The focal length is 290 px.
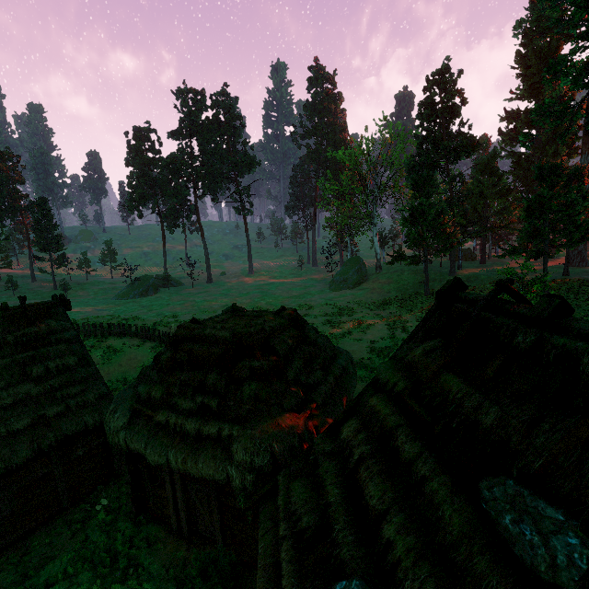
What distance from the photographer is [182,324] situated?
9938mm

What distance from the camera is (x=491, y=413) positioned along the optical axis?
3641mm

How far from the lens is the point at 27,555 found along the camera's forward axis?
10.0 m

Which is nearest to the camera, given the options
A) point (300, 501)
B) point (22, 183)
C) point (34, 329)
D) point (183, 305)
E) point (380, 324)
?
point (300, 501)

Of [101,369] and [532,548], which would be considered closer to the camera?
[532,548]

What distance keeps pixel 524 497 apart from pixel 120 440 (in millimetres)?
9947

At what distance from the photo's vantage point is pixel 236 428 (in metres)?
7.36

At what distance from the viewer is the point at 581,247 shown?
122 feet

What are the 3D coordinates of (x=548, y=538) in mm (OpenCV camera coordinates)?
(2123, 2039, 2457)

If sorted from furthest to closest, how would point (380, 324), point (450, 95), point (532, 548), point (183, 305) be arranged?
point (183, 305)
point (450, 95)
point (380, 324)
point (532, 548)

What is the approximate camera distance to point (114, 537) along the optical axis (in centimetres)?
962

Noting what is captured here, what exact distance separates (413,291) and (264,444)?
34.5 m

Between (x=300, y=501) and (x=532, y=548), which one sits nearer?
(x=532, y=548)

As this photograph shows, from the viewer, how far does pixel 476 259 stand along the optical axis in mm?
51094

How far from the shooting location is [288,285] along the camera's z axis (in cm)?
5166

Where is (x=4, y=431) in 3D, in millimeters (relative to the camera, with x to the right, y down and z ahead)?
(-10075, 4742, 10219)

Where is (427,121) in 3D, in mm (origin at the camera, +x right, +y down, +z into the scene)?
(15946, -20691, 35312)

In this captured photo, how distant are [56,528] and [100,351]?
54.7 feet

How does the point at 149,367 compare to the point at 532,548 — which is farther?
the point at 149,367

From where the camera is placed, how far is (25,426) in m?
10.7

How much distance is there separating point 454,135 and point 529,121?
23.3 metres

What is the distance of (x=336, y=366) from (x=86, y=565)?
9.74 meters

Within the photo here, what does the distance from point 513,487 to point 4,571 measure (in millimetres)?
15018
